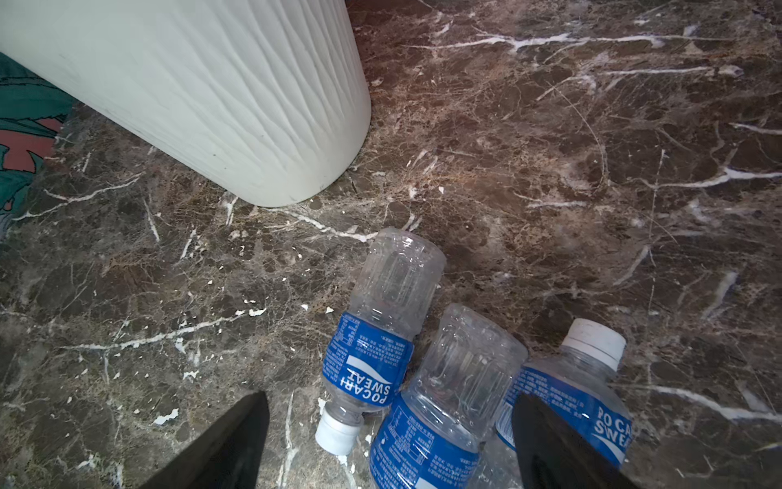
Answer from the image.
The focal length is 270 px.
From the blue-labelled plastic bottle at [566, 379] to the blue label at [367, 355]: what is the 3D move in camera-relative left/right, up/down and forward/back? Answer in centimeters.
12.0 left, 0.3 up and 2.9 forward
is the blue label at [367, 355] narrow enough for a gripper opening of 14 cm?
Yes
